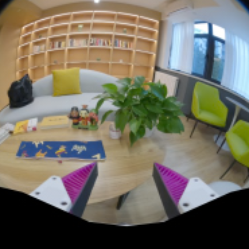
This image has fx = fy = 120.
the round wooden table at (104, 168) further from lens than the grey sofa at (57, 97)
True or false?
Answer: False.
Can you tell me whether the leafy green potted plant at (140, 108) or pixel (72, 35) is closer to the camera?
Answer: leafy green potted plant at (140, 108)
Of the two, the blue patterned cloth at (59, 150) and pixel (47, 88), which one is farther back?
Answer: pixel (47, 88)
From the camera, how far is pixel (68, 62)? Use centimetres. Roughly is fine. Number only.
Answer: 234
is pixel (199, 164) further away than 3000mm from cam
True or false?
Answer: False.
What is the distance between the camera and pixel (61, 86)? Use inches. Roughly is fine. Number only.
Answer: 52
